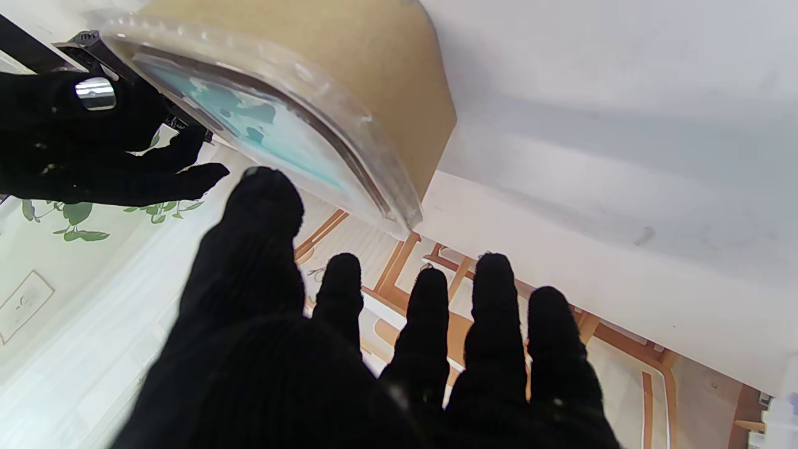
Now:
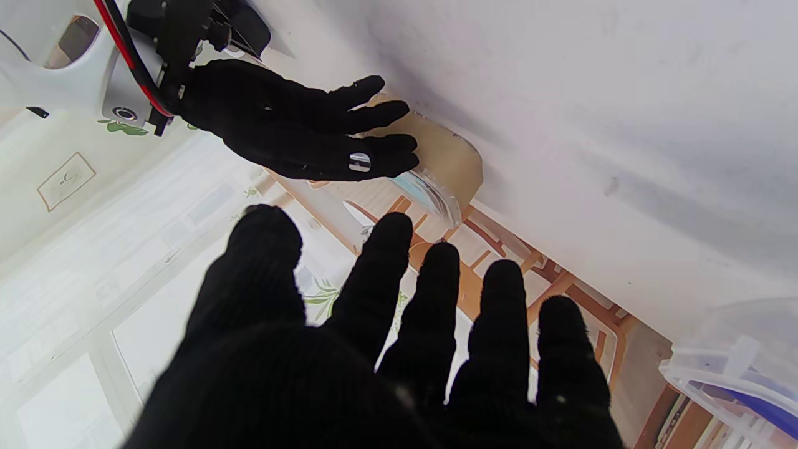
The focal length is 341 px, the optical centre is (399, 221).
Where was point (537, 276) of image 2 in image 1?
hidden
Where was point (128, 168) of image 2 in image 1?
[90, 278]
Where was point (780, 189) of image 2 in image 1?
out of view
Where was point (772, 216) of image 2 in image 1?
out of view
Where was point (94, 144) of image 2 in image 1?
[51, 258]
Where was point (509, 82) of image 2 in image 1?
[494, 138]
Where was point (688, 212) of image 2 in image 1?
[758, 260]
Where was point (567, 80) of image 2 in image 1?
[572, 128]
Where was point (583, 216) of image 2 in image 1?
[609, 267]
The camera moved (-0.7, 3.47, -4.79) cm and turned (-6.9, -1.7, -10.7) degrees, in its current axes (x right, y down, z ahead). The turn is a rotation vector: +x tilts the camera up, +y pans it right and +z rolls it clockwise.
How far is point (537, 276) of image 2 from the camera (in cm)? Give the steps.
In image 1: hidden, so can't triangulate
Depth by eye: about 49.9 cm
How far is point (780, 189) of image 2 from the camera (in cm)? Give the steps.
In image 1: out of view, so can't triangulate
Depth by eye: about 14.6 cm
